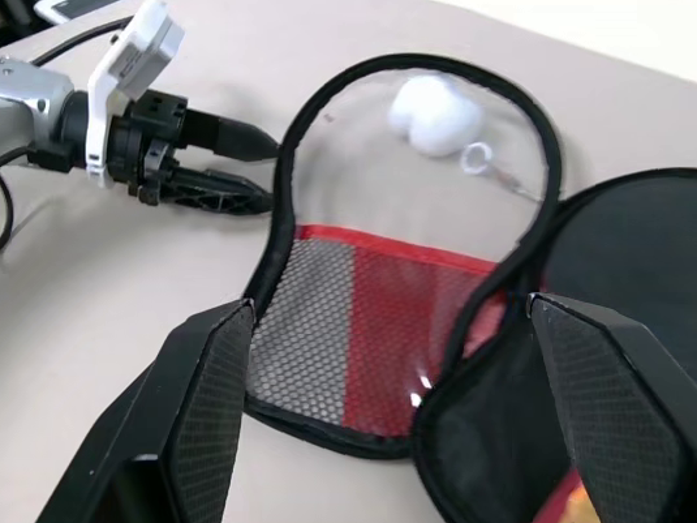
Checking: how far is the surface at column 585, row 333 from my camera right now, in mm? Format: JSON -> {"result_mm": 85}
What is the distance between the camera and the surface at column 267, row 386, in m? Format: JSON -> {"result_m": 0.261}
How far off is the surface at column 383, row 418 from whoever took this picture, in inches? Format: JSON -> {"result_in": 9.8}
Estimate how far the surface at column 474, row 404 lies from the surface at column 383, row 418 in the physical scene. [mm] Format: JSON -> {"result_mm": 44}
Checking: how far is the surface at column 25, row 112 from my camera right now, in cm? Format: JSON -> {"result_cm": 30.1}
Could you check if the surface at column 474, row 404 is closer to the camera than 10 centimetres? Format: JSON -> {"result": false}
